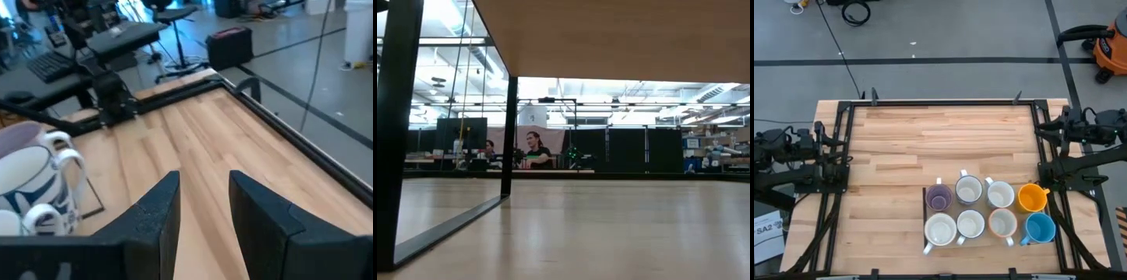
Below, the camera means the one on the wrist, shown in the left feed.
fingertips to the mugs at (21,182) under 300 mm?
yes
